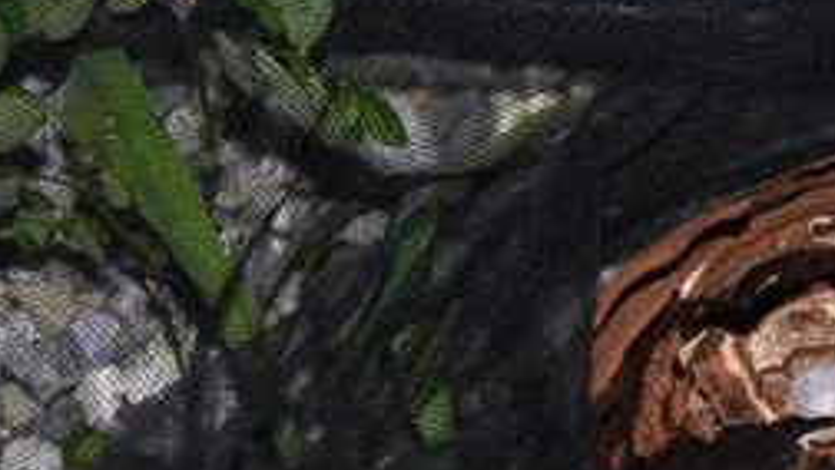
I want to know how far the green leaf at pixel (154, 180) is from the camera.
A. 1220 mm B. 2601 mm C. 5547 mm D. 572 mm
D.
